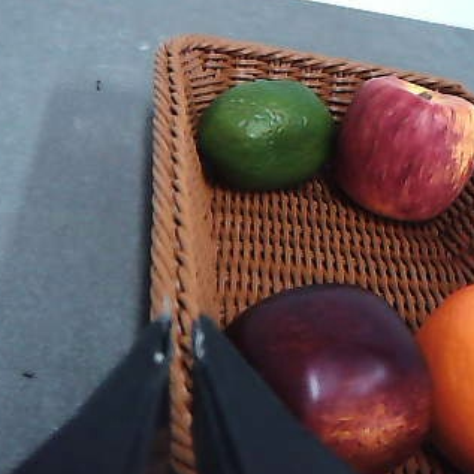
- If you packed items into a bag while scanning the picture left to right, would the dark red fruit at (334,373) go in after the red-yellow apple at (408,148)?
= no
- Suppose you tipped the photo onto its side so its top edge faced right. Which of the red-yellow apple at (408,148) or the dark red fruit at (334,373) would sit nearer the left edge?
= the dark red fruit
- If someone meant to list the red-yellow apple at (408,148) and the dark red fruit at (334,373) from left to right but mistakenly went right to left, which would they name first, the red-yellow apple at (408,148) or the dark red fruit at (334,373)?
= the red-yellow apple
